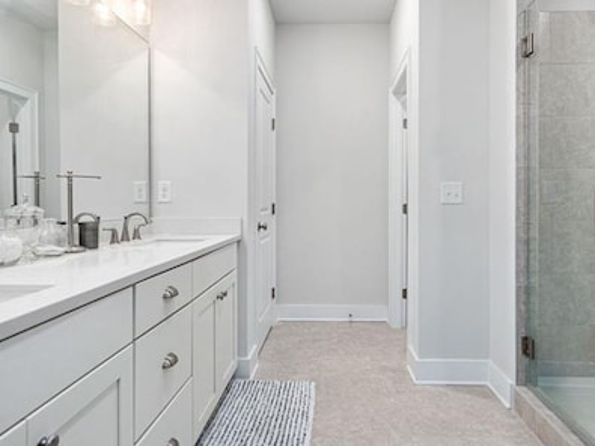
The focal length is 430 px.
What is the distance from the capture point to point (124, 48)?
7.22ft

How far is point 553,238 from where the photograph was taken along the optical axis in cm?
198

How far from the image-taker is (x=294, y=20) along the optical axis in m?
3.58

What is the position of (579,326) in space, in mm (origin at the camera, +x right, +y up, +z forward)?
(1266, -460, 1900)

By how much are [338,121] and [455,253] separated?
1759mm

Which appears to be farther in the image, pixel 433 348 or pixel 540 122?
pixel 433 348

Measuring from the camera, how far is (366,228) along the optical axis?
3.72 m

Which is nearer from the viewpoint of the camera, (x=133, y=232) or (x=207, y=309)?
(x=207, y=309)

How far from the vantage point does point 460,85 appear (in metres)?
2.33

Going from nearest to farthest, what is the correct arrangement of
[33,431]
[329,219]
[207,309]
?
[33,431] < [207,309] < [329,219]

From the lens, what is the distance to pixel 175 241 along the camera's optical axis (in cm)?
222

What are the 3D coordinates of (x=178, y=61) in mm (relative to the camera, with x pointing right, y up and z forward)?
(-684, 940, 2450)

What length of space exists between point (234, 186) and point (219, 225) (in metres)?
0.24

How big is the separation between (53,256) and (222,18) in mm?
1592

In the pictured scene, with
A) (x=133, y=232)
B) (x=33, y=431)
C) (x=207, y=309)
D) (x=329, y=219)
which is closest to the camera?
(x=33, y=431)

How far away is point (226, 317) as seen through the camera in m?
2.12

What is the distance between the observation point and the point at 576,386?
1.85 metres

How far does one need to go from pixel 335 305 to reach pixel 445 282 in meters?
1.49

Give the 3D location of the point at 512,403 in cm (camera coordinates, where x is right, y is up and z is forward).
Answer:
(105, -87, 210)

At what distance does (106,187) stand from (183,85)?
0.77 m

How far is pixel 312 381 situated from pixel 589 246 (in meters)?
1.56

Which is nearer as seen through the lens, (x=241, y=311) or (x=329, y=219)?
(x=241, y=311)

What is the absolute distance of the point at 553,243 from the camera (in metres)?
1.98
